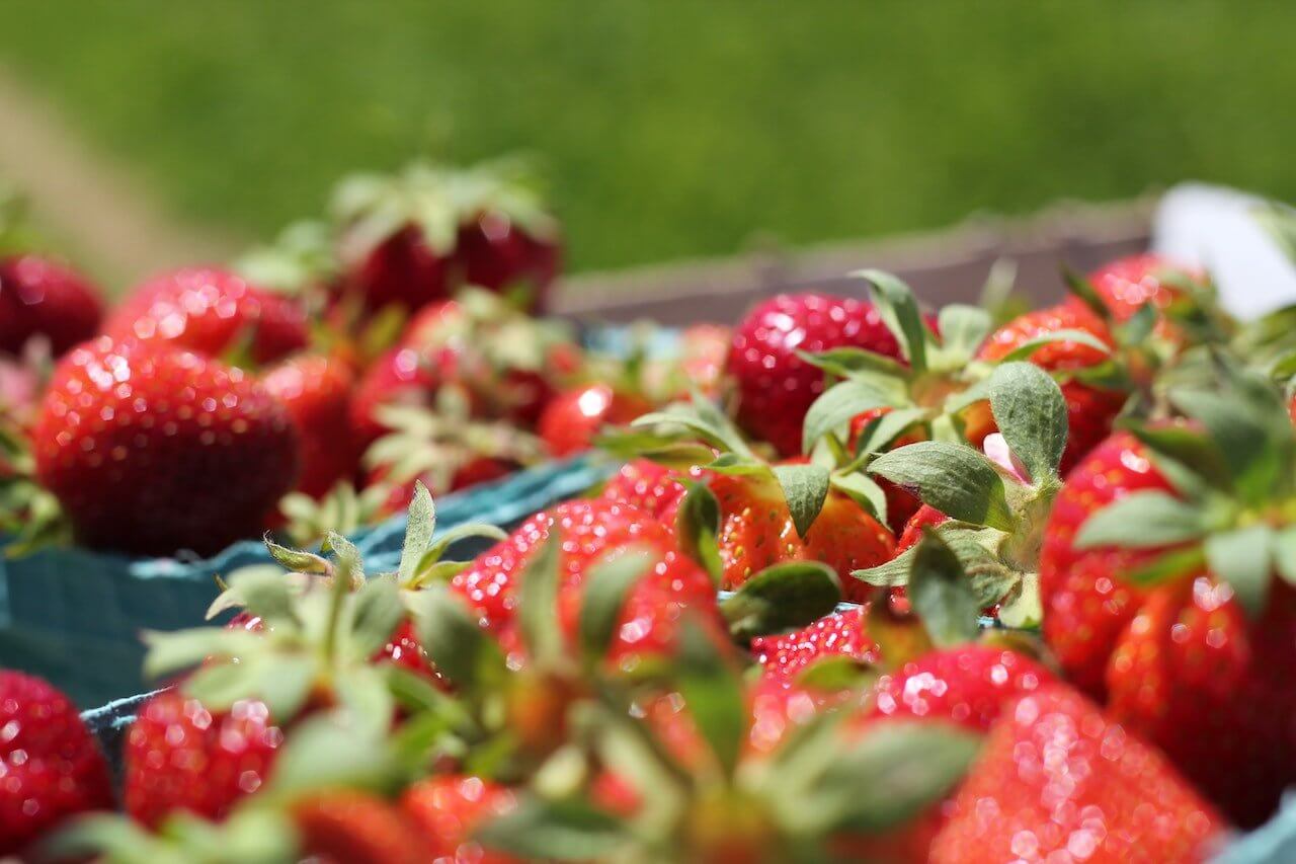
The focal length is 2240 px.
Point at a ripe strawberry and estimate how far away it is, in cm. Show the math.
Pixel: (575, 563)
Endpoints: (459, 573), (713, 590)
Size in pixels = √((713 - 459)² + (590 - 573)²) = 255 px
Actual size ≈ 3.5 cm
Depth = focal length × actual size / size in pixels = 2240 × 3.5 / 255 = 30.7 cm
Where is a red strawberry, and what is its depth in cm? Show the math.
Pixel: (1070, 794)
Endpoints: (964, 784), (1211, 807)
Size in pixels = √((1211 - 964)² + (807 - 784)²) = 248 px
Actual size ≈ 2.9 cm
Depth = focal length × actual size / size in pixels = 2240 × 2.9 / 248 = 26.2 cm
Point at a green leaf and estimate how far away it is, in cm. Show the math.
Pixel: (889, 776)
Endpoints: (804, 812), (976, 735)
Size in pixels = √((976 - 804)² + (812 - 735)²) = 188 px
Actual size ≈ 2.0 cm
Depth = focal length × actual size / size in pixels = 2240 × 2.0 / 188 = 23.8 cm
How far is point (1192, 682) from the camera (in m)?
0.270
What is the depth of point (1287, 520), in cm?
26.7
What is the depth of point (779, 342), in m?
0.414
